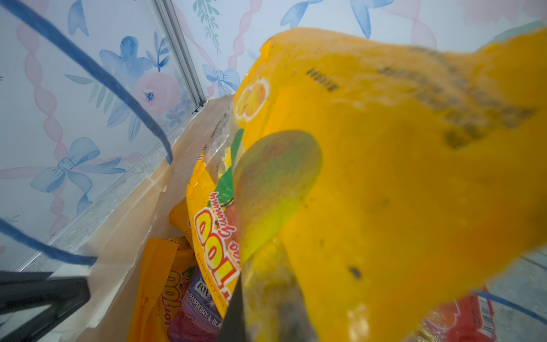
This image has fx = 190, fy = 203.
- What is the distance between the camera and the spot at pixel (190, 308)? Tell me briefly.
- About 20.7 centimetres.
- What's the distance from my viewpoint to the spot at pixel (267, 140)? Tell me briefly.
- It's roughly 7.6 centimetres from the lens.
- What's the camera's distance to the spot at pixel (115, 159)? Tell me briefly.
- 54.2 centimetres, roughly.
